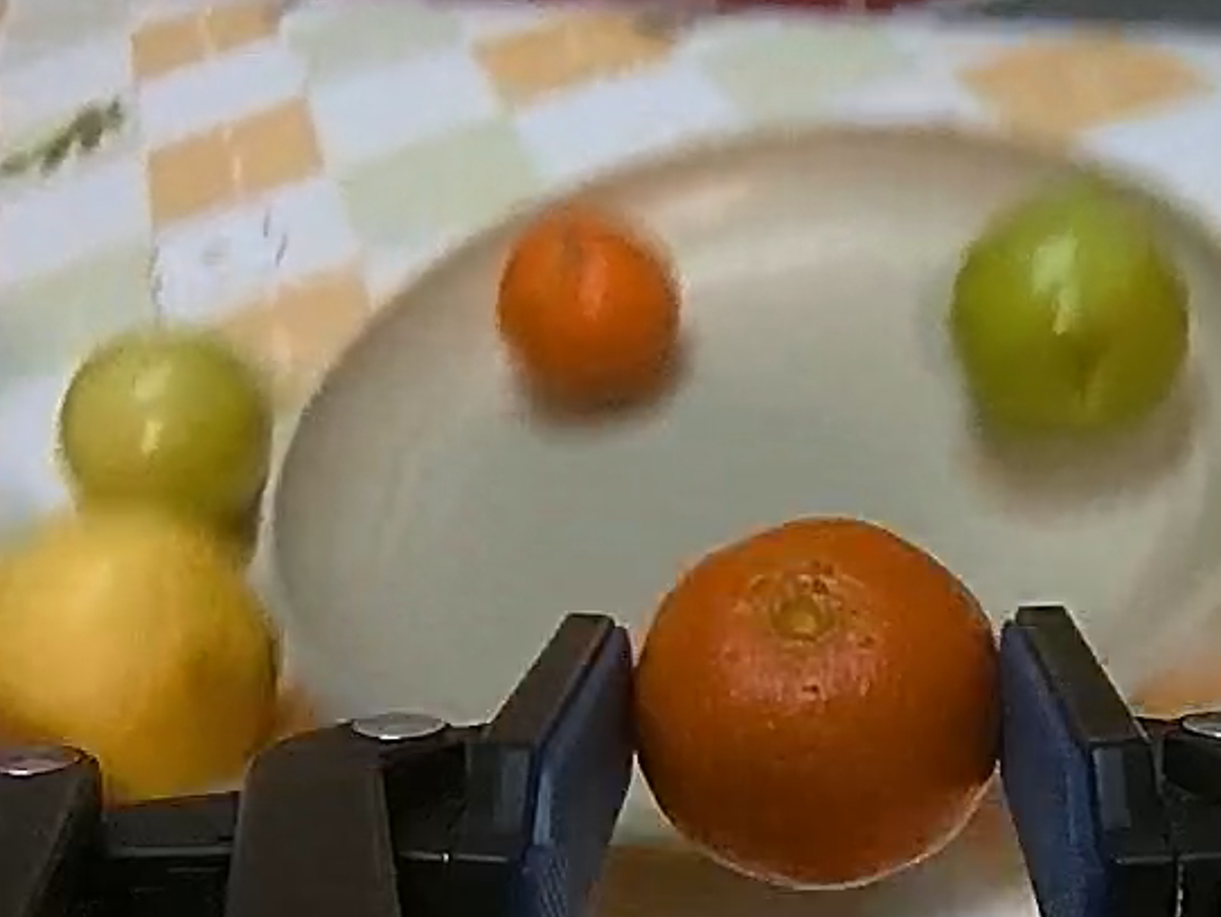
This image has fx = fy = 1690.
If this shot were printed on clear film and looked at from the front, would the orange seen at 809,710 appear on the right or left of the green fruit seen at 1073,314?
left

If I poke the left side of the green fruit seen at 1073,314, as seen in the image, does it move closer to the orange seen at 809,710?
no

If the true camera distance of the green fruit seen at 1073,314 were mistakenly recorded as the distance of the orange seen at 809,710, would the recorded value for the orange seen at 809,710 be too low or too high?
too high

